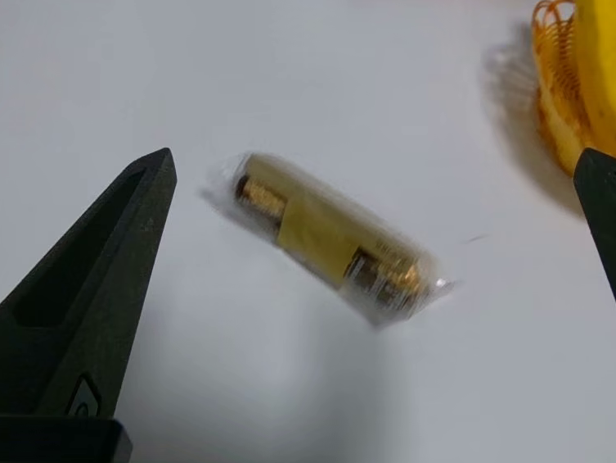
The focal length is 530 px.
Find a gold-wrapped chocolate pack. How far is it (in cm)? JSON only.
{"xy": [332, 235], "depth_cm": 25.0}
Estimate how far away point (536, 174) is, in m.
0.341
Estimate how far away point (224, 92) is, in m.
0.357
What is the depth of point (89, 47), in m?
0.370
